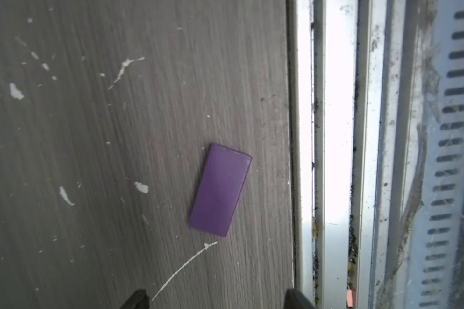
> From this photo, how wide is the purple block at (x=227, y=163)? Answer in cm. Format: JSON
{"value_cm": 2.9}
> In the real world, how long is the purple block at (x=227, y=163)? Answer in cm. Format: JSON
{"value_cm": 6.0}
